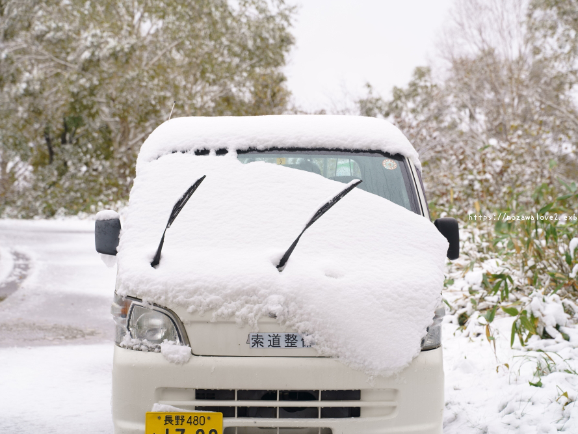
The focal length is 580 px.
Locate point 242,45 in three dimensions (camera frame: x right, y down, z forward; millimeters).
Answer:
(-2033, -7574, 25510)

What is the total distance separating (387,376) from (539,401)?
72.6 inches

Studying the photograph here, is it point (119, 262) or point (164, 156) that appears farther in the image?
point (164, 156)

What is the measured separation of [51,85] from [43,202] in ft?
16.8

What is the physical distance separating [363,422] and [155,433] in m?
0.86

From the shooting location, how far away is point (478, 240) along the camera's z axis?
7.70 meters

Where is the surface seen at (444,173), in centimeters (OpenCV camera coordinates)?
(292, -82, 1076)

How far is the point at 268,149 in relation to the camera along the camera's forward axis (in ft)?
11.0

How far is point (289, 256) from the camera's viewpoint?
8.47 ft

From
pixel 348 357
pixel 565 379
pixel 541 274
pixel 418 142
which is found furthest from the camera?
pixel 418 142

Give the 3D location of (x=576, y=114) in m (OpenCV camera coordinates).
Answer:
(8.63, -3.09, 17.12)

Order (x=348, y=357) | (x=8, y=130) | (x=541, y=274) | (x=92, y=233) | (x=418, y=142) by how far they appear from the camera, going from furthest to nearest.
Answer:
(x=8, y=130)
(x=92, y=233)
(x=418, y=142)
(x=541, y=274)
(x=348, y=357)

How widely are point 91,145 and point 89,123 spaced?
47.8 inches

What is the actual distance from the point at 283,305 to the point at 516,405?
83.6 inches

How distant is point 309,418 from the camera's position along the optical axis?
246cm

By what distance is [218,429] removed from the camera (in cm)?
238

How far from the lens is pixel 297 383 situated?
2420mm

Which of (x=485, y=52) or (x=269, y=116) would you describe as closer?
(x=269, y=116)

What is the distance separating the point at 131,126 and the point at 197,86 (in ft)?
12.5

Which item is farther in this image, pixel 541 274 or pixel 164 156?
pixel 541 274

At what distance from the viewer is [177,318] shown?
248 centimetres

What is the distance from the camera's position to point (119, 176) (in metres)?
25.4

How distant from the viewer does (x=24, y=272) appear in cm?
1031
